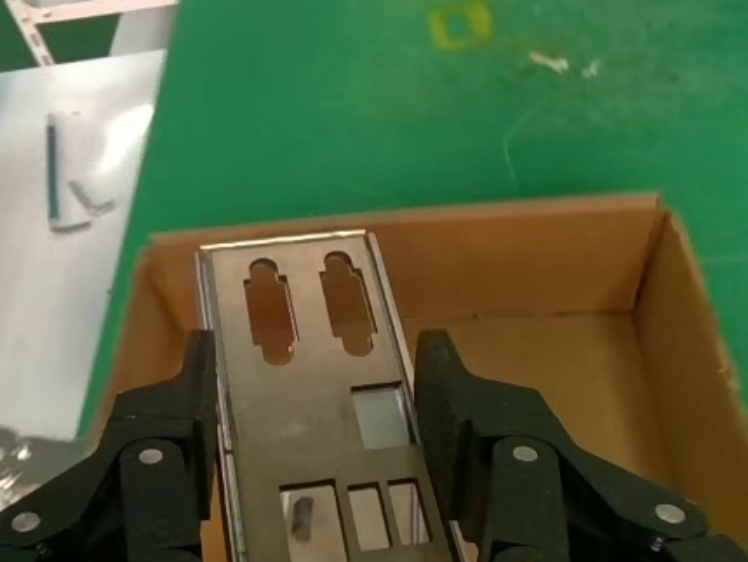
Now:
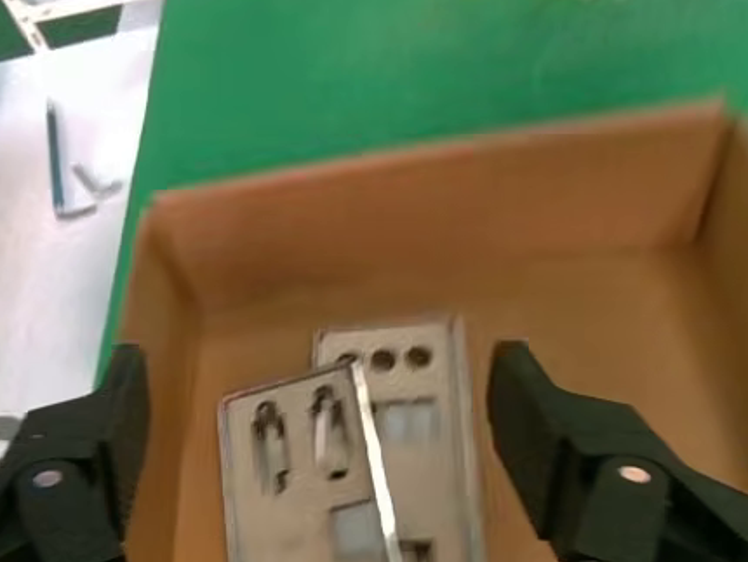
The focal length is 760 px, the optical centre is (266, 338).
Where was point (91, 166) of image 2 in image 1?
[87, 182]
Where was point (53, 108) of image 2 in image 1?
[52, 123]
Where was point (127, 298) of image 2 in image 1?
[123, 328]
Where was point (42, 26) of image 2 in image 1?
[42, 28]
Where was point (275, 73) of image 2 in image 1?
[269, 119]
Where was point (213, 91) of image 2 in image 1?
[210, 130]
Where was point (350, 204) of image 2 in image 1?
hidden
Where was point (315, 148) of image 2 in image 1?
[301, 193]
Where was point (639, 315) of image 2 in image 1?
[579, 372]
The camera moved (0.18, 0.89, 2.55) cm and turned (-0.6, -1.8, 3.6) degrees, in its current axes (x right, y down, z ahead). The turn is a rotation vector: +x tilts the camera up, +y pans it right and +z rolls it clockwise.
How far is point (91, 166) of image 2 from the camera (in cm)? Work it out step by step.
Same point in image 1: (87, 182)
Lens distortion: small
Without the rotation = (87, 182) rotated by (0.6, 1.8, -3.6) degrees = (102, 186)
Disparity in y = 186 - 166 = 20 px
Pixels from centre = 186 - 338 = -152 px
Depth = (focal length * move down - pixels from centre * move ahead) / disparity = (760 * 0.89 - (-152) * 2.55) / 20 = (676.4 - (-387.6)) / 20 = 1064 / 20 = 53.2 cm
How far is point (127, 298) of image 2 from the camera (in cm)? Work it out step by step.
Same point in image 1: (123, 328)
Lens distortion: small
Without the rotation = (123, 328) rotated by (0.6, 1.8, -3.6) degrees = (147, 328)
Disparity in y = 328 - 298 = 30 px
Pixels from centre = 328 - 338 = -10 px
Depth = (focal length * move down - pixels from centre * move ahead) / disparity = (760 * 0.89 - (-10) * 2.55) / 30 = (676.4 - (-25.5)) / 30 = 701.9 / 30 = 23.4 cm
